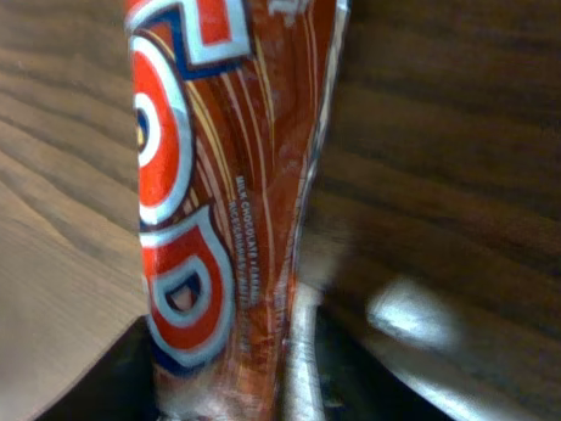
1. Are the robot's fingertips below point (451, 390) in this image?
No.
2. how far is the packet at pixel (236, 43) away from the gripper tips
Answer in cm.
About 7 centimetres straight-line.
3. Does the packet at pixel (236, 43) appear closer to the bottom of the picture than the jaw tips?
No.
